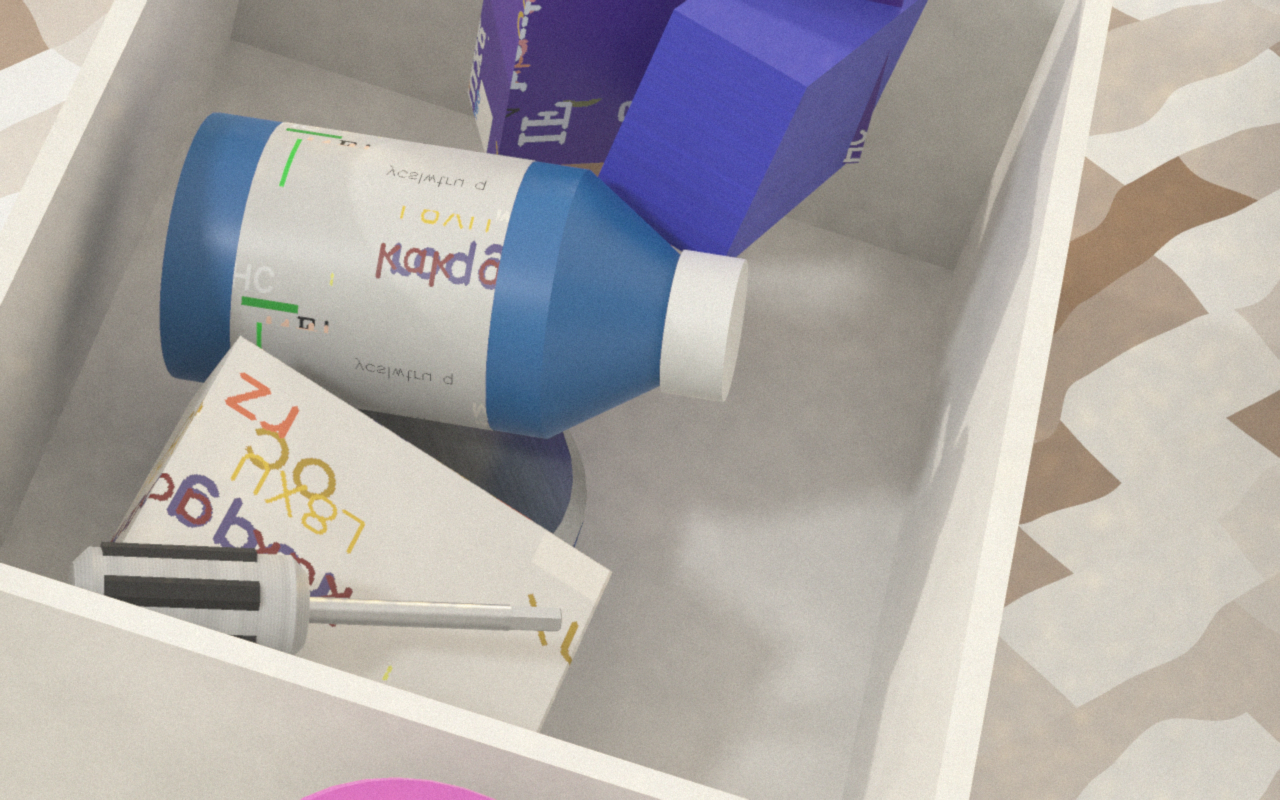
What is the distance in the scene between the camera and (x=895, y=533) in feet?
2.965

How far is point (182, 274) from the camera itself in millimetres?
799

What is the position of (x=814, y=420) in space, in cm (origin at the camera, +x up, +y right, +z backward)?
(-0.5, 4.1, -92.3)

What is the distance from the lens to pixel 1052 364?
3.154 ft

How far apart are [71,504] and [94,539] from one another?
1.1 centimetres

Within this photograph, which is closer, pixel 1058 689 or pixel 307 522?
pixel 307 522

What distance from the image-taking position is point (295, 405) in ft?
2.561

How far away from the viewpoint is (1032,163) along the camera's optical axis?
2.849ft

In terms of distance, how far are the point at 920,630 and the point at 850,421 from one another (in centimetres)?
13.5

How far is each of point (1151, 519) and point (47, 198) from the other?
12.10 inches

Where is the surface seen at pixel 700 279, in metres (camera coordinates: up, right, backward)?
(0.025, 0.012, -0.803)

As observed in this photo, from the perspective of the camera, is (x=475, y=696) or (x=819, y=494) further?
(x=819, y=494)

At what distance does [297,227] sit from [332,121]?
163 mm

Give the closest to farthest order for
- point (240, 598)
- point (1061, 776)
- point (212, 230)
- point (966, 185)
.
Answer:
point (240, 598) → point (212, 230) → point (1061, 776) → point (966, 185)

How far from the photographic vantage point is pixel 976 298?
896 mm

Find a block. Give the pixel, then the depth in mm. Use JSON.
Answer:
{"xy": [749, 112], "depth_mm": 812}

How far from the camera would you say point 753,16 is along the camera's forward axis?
823 millimetres

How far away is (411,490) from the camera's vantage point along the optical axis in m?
0.784
